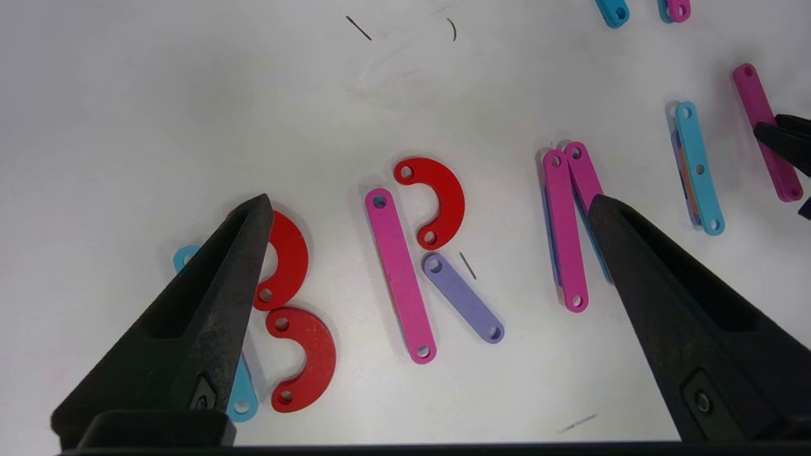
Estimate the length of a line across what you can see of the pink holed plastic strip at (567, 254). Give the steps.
Actual size ~ 13.1 cm
Edges: (553, 150), (576, 312)
Size in the image = sqrt((576 - 553)**2 + (312 - 150)**2) = 164 px
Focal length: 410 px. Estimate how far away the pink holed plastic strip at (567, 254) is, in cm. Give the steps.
Distance from the camera = focal length * actual size / size in the image = 410 * 13.1 / 164 = 32.8 cm
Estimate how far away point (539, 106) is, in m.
0.326
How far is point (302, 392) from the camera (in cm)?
27.8
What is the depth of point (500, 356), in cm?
32.1
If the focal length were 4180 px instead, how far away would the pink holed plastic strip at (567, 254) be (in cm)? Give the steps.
Distance from the camera = focal length * actual size / size in the image = 4180 * 13.1 / 164 = 333.9 cm
